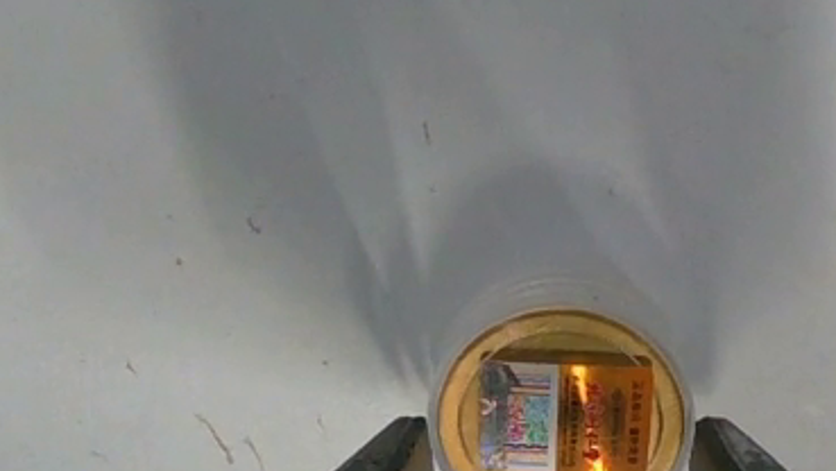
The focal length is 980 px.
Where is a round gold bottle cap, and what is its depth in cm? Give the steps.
Location: (560, 420)
Opposite edges: (433, 420), (687, 420)
Size in pixels = 687 - 433 = 254 px
Real size ≈ 3.7 cm
Depth = focal length · real size / size in pixels = 980 · 3.7 / 254 = 14.3 cm
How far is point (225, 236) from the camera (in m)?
0.15
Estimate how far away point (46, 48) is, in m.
0.14
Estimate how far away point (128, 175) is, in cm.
14.5
